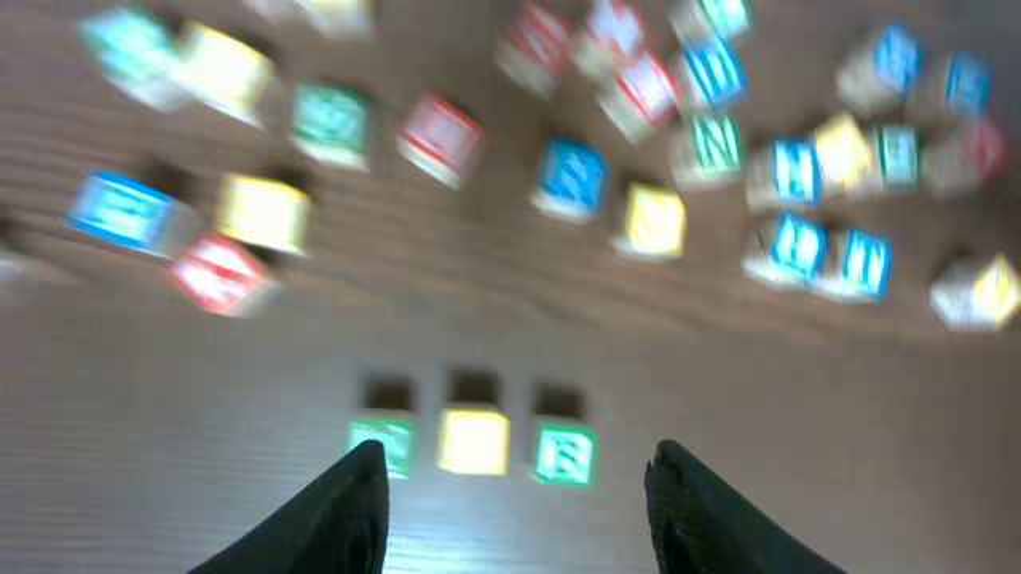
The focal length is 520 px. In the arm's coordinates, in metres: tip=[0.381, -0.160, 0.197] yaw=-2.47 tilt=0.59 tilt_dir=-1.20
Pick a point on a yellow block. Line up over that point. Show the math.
Yellow block: at (473, 429)
Spot straight below the gripper: (443, 382)
Offset right in the image: about 0.014 m
Offset up in the image: about -0.021 m
Image right, in the arm's axes = (cos(yaw), sin(yaw)) = (cos(-2.47), sin(-2.47)) = (-0.783, -0.622)
Image up, in the arm's axes = (-sin(yaw), cos(yaw)) = (0.622, -0.783)
Move = offset right * image right + offset up * image up = 0.014 * (-0.783, -0.622) + (-0.021) * (0.622, -0.783) = (-0.024, 0.008) m
New position = tip + move = (0.381, -0.160) + (-0.024, 0.008) = (0.357, -0.152) m
Length of the move = sqrt((-0.024)^2 + 0.008^2) = 0.025 m
Lined up before moving (within 0.02 m)? 0.025 >= 0.02, so no
